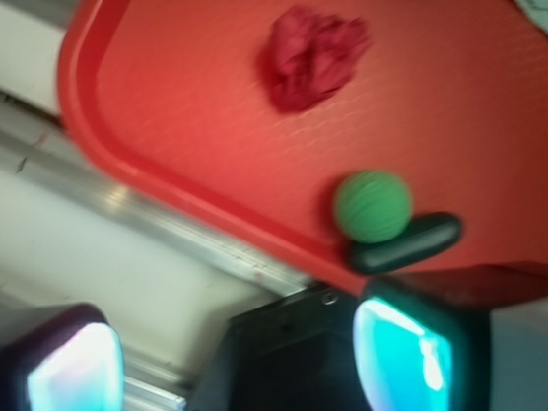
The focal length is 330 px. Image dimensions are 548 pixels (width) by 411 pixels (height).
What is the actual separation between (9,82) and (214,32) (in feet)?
0.39

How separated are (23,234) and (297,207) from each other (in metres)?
0.17

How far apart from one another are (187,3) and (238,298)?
17.5 centimetres

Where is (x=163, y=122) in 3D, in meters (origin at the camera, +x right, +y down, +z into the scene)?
(-0.062, -0.047, 0.180)

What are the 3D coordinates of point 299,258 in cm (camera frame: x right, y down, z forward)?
(1.5, 3.1, 19.1)

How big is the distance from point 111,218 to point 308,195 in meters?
0.12

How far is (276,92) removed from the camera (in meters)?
0.19

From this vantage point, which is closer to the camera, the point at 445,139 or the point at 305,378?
the point at 305,378

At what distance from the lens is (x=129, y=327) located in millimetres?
197

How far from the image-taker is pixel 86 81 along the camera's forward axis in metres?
0.16

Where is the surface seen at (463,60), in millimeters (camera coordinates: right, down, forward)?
(119, -91, 204)

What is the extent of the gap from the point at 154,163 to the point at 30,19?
10.7 cm

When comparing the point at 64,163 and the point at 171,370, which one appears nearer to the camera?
the point at 64,163

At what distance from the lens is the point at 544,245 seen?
0.788 ft

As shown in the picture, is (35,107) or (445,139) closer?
(35,107)

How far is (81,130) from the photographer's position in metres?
0.16

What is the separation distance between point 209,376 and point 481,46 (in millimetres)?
266

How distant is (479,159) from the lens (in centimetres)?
21.8

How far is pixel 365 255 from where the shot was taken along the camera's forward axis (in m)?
0.19

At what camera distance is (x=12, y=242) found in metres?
0.18

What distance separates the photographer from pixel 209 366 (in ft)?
0.62
